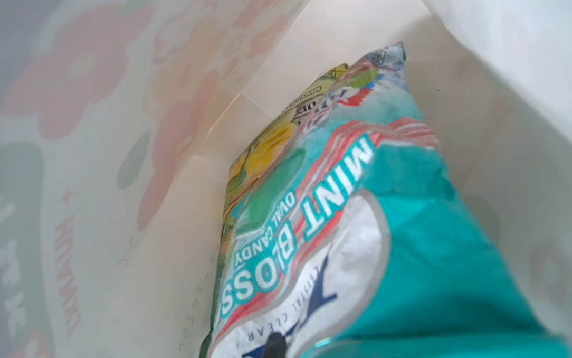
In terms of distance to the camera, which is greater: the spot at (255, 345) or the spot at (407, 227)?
My answer is the spot at (255, 345).
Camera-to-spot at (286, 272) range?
Around 118mm.
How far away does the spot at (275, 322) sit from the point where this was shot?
That's 110mm.
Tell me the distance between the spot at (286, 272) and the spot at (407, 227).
Around 43mm, point to point.
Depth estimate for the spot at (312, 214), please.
120mm.
